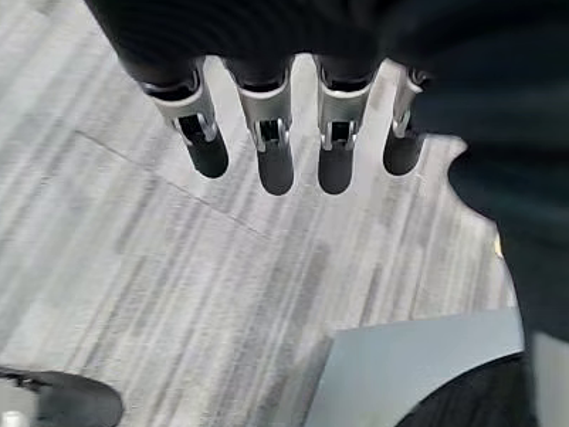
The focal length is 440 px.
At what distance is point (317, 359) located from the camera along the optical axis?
63.5 cm

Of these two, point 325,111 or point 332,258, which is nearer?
point 325,111

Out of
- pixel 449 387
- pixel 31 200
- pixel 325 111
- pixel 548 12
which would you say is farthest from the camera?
pixel 31 200

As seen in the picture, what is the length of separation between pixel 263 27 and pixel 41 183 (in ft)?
1.838

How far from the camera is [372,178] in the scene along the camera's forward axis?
79.0 cm

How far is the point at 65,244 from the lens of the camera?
0.549 metres

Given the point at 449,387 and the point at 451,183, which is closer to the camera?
the point at 451,183

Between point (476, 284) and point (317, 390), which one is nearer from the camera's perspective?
point (317, 390)

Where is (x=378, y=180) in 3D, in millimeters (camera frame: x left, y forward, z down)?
(-169, 795, -58)

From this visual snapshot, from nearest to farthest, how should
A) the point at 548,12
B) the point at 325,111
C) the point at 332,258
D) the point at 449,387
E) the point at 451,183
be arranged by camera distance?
1. the point at 548,12
2. the point at 451,183
3. the point at 325,111
4. the point at 449,387
5. the point at 332,258

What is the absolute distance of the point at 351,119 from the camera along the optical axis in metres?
0.151

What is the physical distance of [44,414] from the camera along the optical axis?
0.442 metres

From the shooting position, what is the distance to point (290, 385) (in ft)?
1.990

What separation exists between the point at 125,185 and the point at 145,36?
0.548 meters

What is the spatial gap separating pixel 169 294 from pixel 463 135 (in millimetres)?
557

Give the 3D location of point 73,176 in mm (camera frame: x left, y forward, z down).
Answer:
(262, 579, -44)

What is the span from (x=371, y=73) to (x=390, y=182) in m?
0.710

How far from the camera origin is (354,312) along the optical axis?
0.687m

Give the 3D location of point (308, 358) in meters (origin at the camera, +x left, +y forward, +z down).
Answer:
(-0.035, 0.631, 0.212)

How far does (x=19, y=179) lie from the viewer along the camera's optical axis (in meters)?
0.554

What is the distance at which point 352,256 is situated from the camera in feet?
2.359

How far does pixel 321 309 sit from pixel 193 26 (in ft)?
2.013

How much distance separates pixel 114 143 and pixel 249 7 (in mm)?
584
